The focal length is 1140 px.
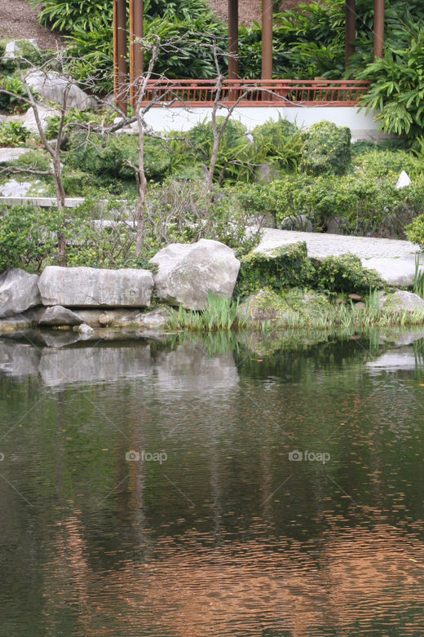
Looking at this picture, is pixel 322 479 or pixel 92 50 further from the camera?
pixel 92 50

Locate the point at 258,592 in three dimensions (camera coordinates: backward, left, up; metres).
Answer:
(-5.55, -0.22, -1.31)

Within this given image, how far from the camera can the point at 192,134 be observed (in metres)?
17.6

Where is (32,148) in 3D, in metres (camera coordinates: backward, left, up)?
(-19.03, 3.00, 2.85)

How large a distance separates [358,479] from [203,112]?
1289cm

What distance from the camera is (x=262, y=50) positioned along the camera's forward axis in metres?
19.5

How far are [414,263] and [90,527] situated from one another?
778 cm

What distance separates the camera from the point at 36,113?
12.9m

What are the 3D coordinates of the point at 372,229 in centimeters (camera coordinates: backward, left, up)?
(-1543, -218, 121)

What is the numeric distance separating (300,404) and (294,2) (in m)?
25.1

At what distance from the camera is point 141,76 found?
1418 centimetres

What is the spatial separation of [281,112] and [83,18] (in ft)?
30.5

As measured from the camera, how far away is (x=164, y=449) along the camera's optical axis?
7877mm

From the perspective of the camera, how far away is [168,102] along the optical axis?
17573 mm

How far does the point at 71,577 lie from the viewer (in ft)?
18.9

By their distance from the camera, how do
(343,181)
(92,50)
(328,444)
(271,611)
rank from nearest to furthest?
(271,611)
(328,444)
(343,181)
(92,50)

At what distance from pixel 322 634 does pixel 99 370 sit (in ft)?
18.2

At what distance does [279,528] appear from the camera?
21.0ft

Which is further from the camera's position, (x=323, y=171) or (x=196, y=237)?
(x=323, y=171)

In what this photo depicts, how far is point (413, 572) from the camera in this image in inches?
227

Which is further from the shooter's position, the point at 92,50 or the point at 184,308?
the point at 92,50

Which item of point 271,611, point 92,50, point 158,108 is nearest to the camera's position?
point 271,611

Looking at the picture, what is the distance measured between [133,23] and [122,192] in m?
5.08
